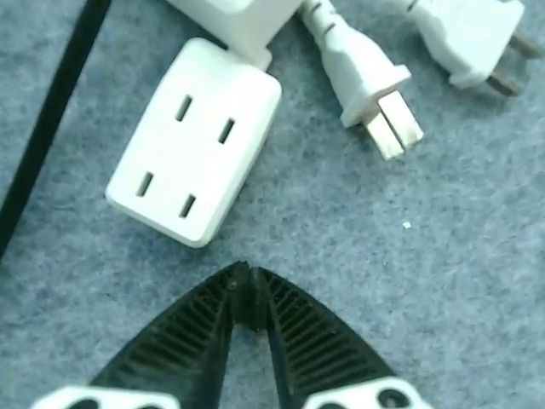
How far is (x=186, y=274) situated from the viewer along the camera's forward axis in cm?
12.1

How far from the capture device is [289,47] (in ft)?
0.387

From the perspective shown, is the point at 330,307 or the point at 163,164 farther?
the point at 330,307

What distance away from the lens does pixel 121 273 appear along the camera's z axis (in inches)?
4.75

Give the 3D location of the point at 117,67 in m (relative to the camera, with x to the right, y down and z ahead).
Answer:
(-0.050, -0.041, 0.117)

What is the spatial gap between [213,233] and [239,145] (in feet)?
0.081

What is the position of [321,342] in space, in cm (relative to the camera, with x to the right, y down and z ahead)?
(0.9, 3.2, 9.0)

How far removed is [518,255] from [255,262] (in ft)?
0.277

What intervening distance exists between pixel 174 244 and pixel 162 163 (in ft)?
0.103

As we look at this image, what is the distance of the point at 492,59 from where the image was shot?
0.363 ft

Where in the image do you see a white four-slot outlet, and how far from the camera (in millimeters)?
(196, 141), 100 millimeters

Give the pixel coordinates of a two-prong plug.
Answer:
(366,80)

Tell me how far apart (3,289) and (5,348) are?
0.019 meters

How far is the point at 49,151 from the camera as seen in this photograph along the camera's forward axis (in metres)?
0.118

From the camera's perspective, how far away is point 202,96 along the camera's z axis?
0.100m

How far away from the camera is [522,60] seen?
0.121 metres

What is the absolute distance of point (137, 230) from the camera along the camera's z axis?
0.120 metres
